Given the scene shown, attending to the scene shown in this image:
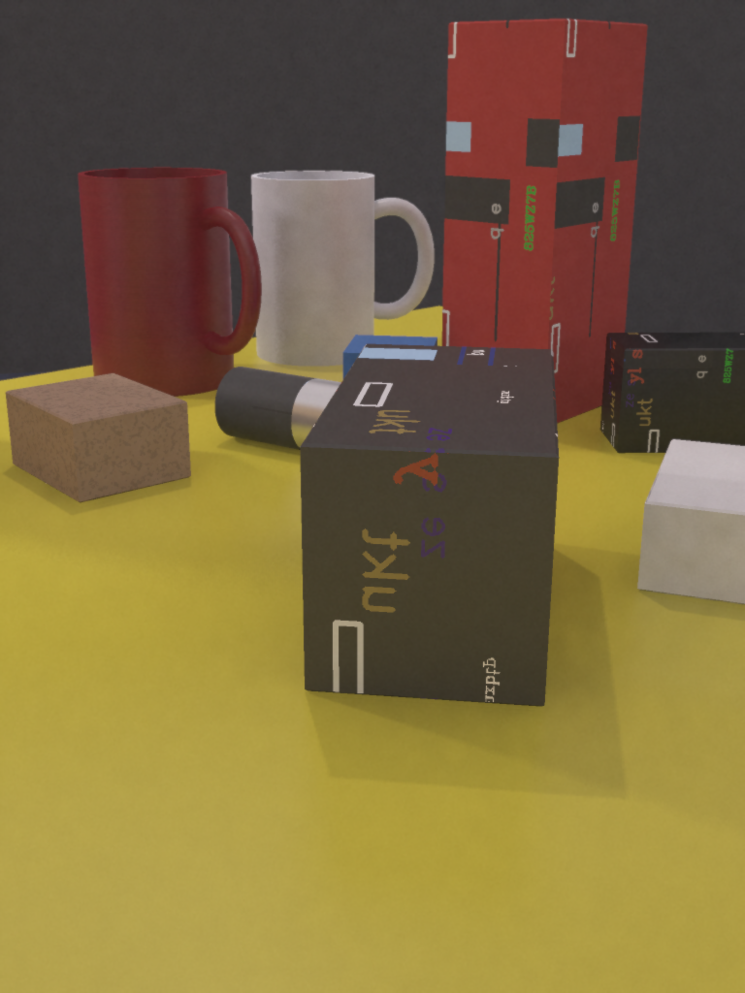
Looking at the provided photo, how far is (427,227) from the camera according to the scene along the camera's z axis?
27.82 inches

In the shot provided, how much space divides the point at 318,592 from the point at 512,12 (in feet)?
10.404

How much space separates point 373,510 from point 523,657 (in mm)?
56

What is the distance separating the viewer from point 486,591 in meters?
0.310

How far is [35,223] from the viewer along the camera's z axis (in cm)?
312.4

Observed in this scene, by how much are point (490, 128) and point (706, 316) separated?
318.8cm

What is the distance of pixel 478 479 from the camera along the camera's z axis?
300mm

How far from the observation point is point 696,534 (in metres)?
0.379

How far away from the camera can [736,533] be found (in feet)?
1.229

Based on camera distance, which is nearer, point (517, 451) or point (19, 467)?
point (517, 451)

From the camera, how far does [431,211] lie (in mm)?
3308

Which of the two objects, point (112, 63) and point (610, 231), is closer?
point (610, 231)

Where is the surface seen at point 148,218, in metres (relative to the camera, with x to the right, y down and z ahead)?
(-0.112, -0.140, 0.595)

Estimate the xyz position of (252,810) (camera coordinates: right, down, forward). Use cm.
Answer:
(-2.8, 7.3, 27.5)

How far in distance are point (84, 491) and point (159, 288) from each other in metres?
0.172

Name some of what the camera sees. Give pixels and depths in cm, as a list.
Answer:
- battery [271, 405]: 52.5 cm

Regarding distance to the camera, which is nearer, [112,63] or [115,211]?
[115,211]

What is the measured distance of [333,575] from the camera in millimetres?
314
